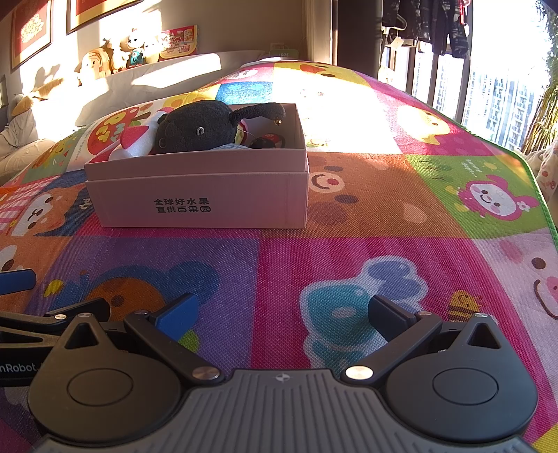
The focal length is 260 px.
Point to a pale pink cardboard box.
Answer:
(198, 194)

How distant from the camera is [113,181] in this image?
0.184 metres

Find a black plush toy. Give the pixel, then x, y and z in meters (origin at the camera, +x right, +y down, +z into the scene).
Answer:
(198,127), at (-0.080, -0.103, 0.226)

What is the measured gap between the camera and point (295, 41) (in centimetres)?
119.5

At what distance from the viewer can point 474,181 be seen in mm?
284

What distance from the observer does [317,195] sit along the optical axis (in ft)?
0.840

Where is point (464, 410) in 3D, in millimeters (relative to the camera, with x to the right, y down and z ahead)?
(38, 37, 35)

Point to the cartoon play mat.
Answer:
[383, 216]

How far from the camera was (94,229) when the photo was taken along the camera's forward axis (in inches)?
8.43

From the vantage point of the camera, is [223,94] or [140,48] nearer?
[223,94]

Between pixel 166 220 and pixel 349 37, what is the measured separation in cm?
118.8

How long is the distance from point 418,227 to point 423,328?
0.565ft

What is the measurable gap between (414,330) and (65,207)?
38.0 centimetres

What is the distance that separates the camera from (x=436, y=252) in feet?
0.629

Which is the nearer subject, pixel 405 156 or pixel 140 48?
pixel 405 156

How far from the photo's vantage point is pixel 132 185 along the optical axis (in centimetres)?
18.8

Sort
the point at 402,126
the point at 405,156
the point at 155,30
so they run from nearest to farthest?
the point at 405,156 → the point at 402,126 → the point at 155,30

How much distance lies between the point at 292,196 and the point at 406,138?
304mm

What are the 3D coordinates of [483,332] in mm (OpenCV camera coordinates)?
(69, 34, 64)

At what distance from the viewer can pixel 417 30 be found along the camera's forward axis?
113.6cm
